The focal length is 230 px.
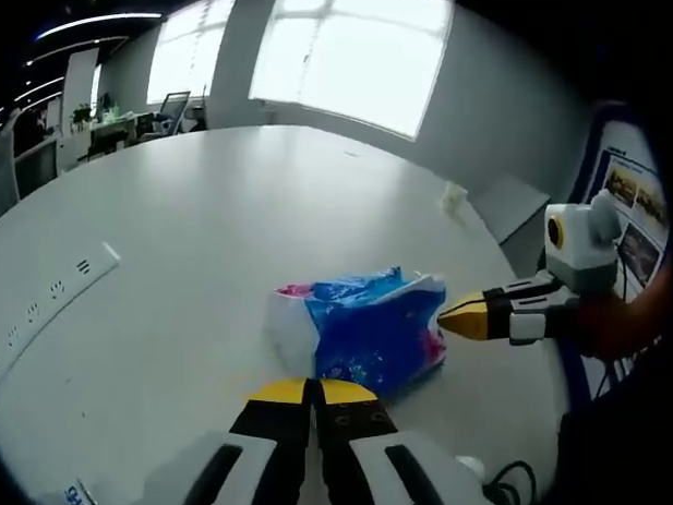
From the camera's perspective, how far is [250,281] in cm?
19.7

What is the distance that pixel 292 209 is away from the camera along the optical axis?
1.026ft

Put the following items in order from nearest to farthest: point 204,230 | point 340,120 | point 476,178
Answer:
point 204,230, point 476,178, point 340,120

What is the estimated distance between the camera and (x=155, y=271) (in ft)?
0.573

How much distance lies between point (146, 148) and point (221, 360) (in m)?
0.719

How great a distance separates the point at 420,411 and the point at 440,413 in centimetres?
1.9

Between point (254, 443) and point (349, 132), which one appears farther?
point (349, 132)

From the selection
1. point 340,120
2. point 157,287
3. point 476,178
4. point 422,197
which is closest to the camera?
point 157,287

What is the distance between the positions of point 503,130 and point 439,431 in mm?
1896

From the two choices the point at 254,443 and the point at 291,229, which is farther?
the point at 291,229

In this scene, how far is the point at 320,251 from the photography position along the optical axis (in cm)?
25.3

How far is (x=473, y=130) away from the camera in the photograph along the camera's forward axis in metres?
1.311

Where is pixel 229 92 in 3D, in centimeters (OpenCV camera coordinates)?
(-109.6, -172.9, 182.6)

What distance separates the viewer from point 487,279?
306mm

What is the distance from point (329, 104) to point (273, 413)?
2.139m

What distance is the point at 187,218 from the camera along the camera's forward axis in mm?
248

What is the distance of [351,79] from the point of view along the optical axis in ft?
5.031

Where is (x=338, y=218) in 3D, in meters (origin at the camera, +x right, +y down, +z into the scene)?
(0.003, -0.047, 0.321)

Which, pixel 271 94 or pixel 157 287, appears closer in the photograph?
pixel 157 287

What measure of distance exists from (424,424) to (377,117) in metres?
1.984

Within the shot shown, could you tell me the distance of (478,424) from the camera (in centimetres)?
12.5

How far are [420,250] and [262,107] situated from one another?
2.285 m

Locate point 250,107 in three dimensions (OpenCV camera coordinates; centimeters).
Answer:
(-84.4, -148.6, 189.1)
